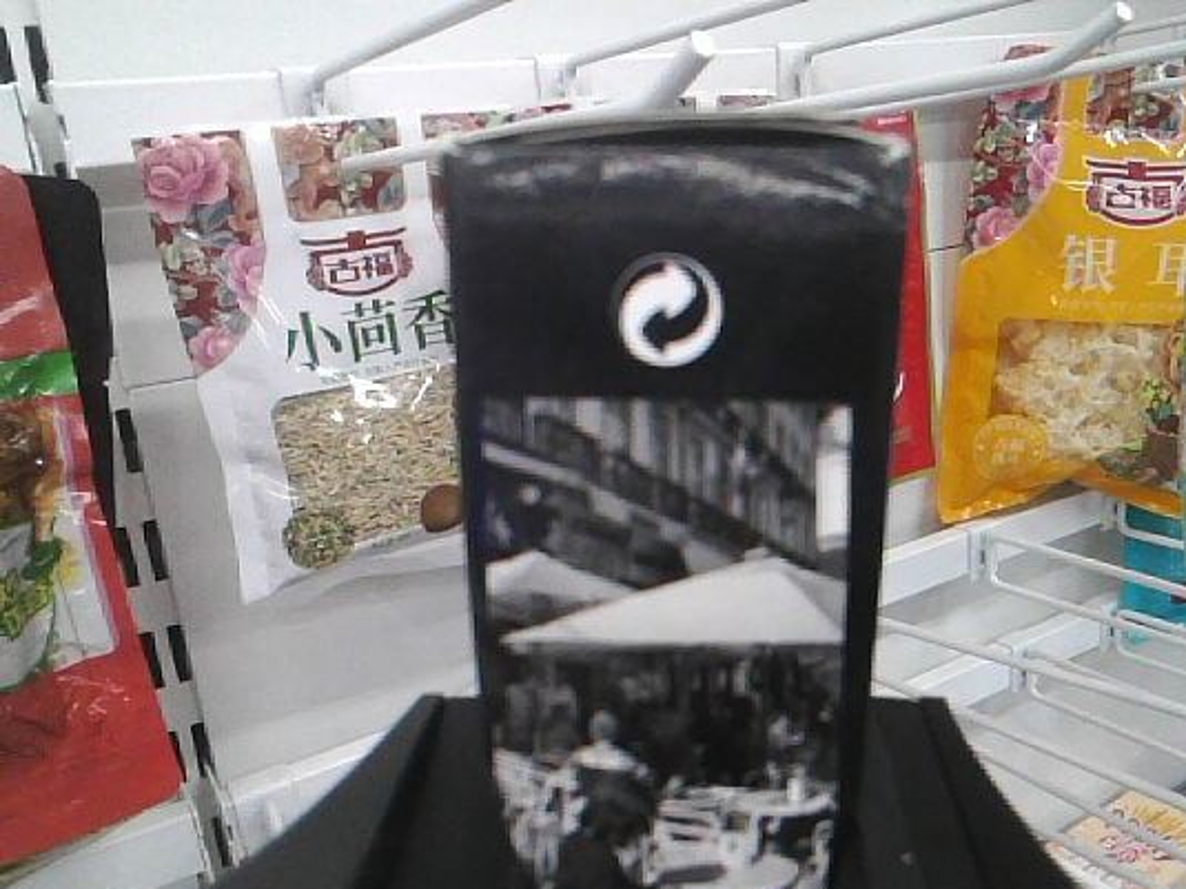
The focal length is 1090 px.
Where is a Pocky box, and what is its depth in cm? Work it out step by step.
Location: (677, 289)
Endpoints: (473, 588), (874, 588)
Apparent size = 874 - 473 = 401 px
Actual size ≈ 3.1 cm
Depth = focal length * actual size / apparent size = 1090 * 3.1 / 401 = 8.4 cm
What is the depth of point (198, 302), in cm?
40.0
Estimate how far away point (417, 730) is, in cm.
10.0
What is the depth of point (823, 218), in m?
0.078
